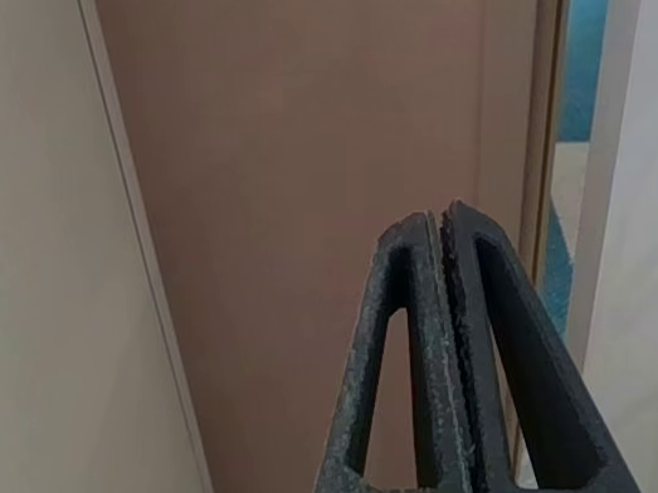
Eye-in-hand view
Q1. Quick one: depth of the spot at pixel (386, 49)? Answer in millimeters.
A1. 599

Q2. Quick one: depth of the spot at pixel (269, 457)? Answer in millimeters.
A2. 847

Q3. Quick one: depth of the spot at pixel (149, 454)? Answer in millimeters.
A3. 546

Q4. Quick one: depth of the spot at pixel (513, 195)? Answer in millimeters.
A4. 662

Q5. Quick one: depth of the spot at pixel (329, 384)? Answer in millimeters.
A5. 790

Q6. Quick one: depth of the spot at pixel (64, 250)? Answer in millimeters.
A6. 425

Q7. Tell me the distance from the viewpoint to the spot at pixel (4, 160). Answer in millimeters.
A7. 361

